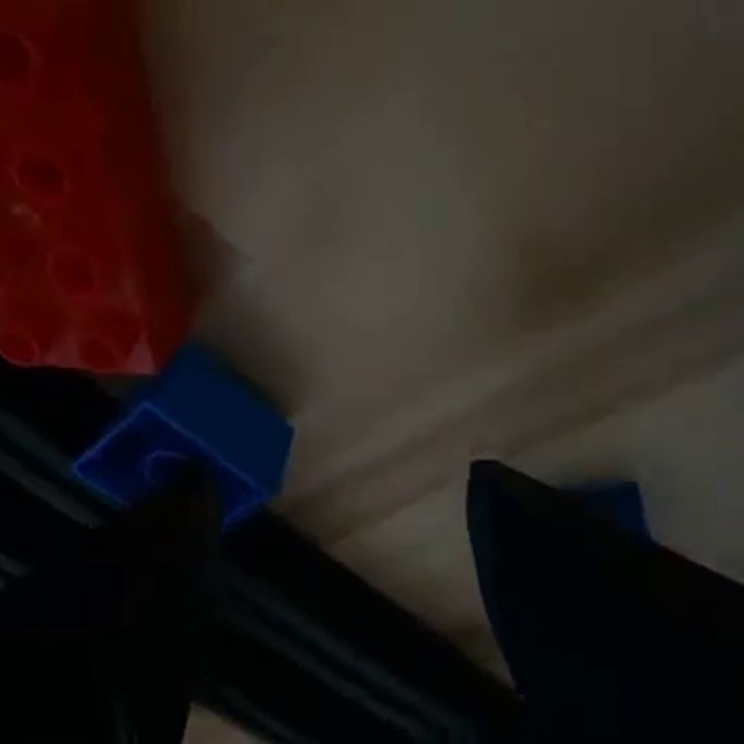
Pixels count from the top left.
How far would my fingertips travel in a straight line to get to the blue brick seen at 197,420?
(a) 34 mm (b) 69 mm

(a)

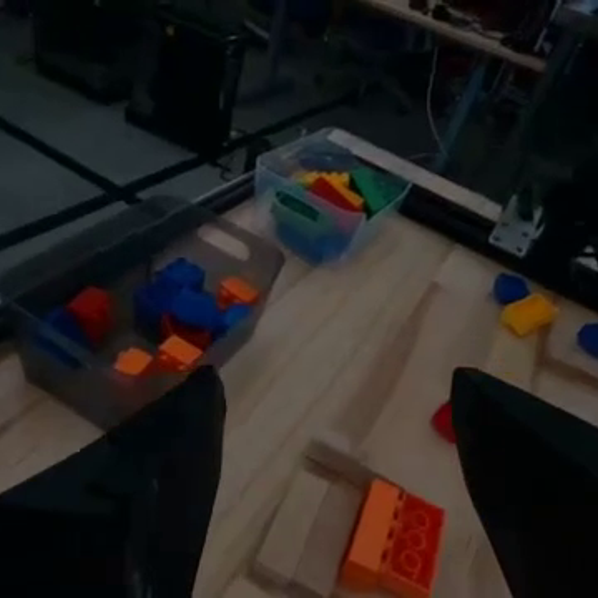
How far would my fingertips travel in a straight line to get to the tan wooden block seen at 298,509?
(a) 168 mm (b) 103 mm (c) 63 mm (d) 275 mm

(d)

